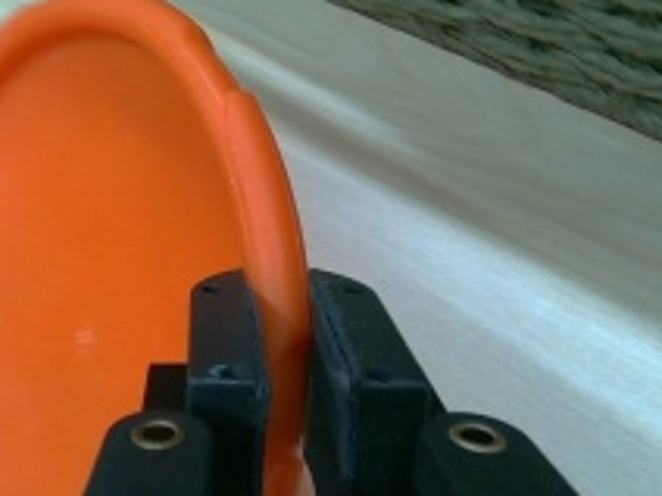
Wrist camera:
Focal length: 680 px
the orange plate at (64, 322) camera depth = 16 cm
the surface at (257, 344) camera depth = 8 cm
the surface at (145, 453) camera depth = 6 cm
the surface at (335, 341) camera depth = 8 cm
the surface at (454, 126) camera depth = 19 cm
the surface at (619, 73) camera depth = 17 cm
